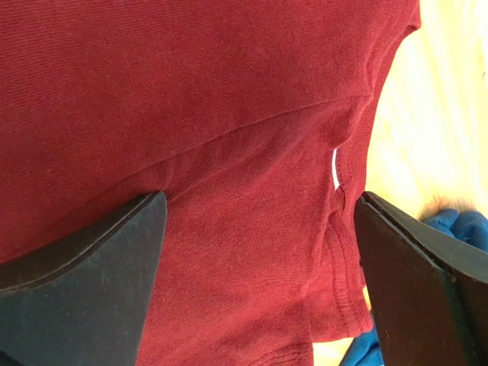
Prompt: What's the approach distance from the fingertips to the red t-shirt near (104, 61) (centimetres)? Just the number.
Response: 1.3

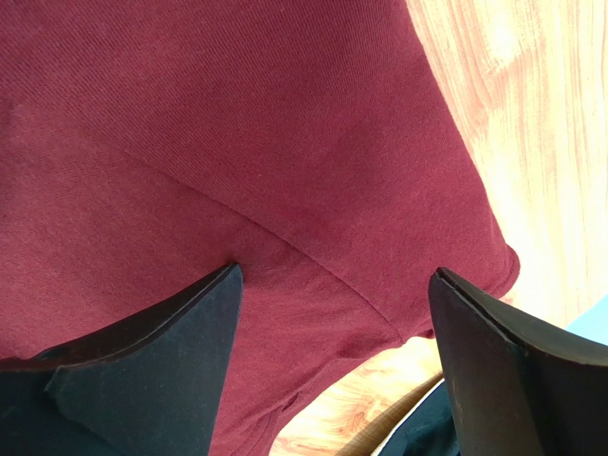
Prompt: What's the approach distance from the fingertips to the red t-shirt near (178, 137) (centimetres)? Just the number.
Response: 1.4

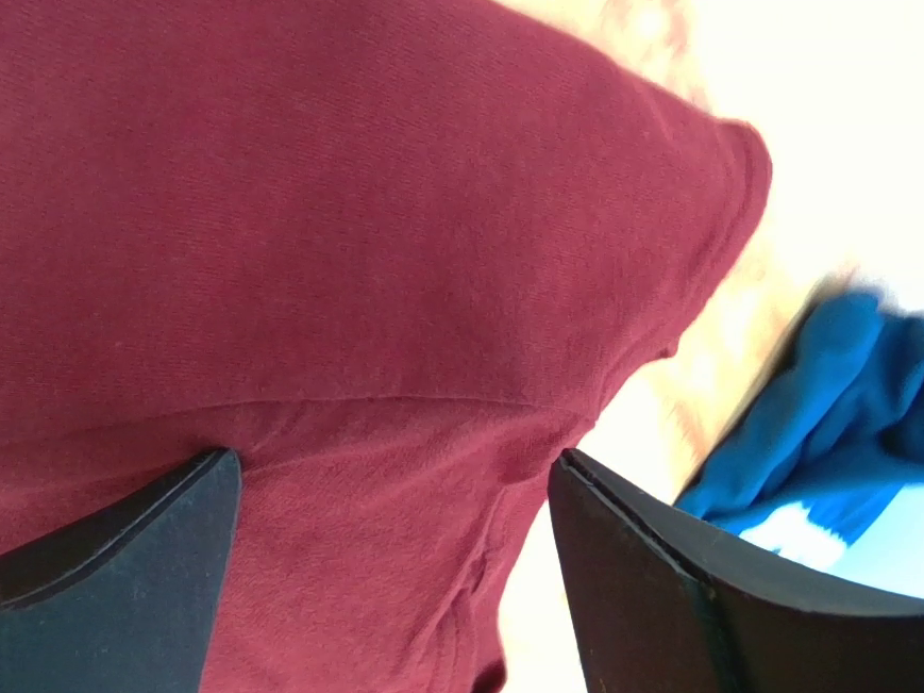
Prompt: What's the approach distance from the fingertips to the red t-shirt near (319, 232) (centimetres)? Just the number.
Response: 2.8

